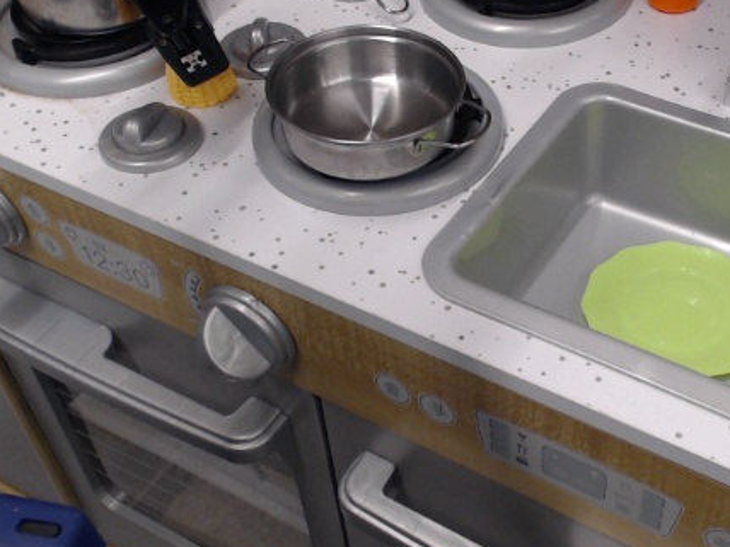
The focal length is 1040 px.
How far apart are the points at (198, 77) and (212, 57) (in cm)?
1.4
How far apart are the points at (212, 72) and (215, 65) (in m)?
0.005
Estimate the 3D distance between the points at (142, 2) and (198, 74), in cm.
5.4
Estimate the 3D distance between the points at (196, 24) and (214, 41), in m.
0.015
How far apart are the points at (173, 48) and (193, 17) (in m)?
0.020
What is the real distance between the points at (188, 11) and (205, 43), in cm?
1.8
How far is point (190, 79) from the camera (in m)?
0.550
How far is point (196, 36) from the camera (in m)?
0.522
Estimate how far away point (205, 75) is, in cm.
55.4
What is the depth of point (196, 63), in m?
0.512
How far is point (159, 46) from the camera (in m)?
0.517
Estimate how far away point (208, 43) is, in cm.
52.9
